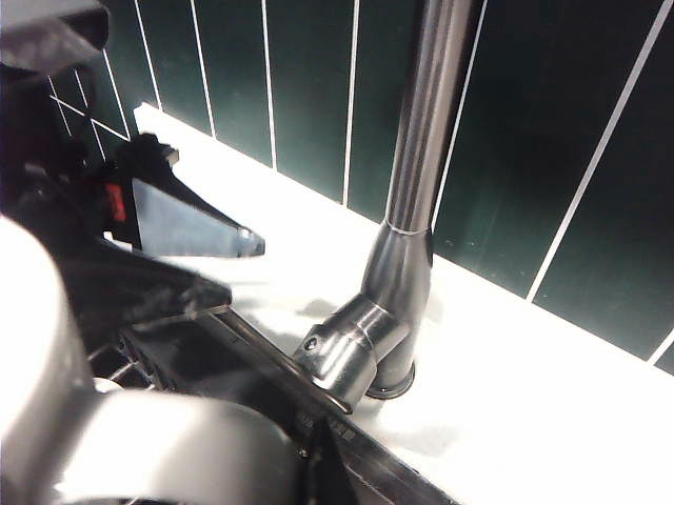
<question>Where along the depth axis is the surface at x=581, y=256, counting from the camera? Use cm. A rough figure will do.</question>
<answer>29 cm</answer>
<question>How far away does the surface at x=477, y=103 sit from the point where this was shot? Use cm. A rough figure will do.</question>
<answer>28 cm</answer>
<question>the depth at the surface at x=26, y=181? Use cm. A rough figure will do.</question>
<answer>21 cm</answer>
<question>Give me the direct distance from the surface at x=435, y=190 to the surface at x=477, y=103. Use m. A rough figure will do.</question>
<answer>0.08 m</answer>
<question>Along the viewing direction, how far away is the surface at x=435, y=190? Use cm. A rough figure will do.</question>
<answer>23 cm</answer>
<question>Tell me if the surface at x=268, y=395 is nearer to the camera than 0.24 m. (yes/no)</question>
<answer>no</answer>
